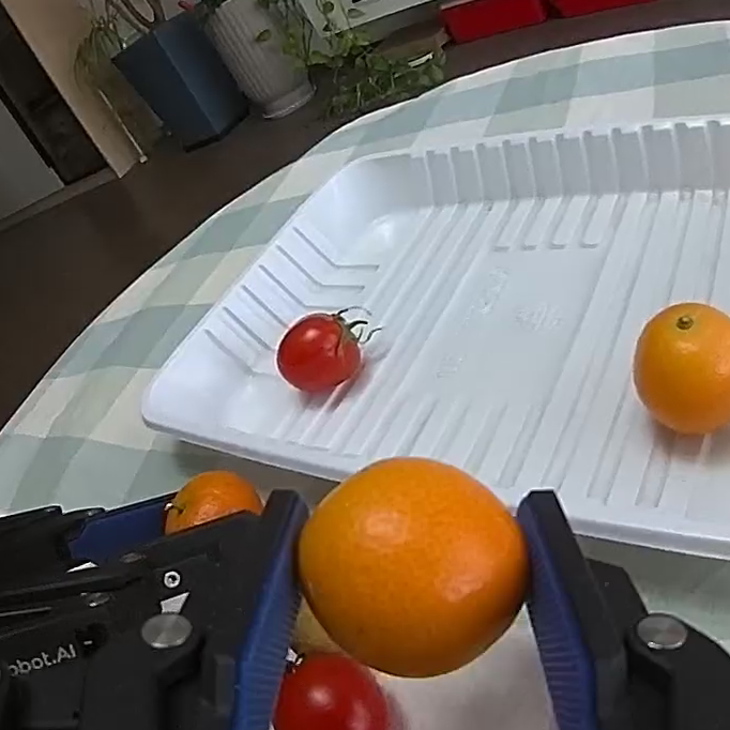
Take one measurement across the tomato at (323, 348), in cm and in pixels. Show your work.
True span ≈ 3.4 cm
Opposite edges: (290, 326), (359, 372)
Span in pixels = √((359 - 290)² + (372 - 326)²) = 83 px
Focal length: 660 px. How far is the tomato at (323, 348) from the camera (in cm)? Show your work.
Distance from the camera = focal length × true span / span in pixels = 660 × 3.4 / 83 = 27.0 cm
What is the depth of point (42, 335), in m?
2.010
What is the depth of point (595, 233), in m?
0.289
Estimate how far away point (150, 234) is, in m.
2.158
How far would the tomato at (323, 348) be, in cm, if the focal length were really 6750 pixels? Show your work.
Distance from the camera = focal length × true span / span in pixels = 6750 × 3.4 / 83 = 276.5 cm
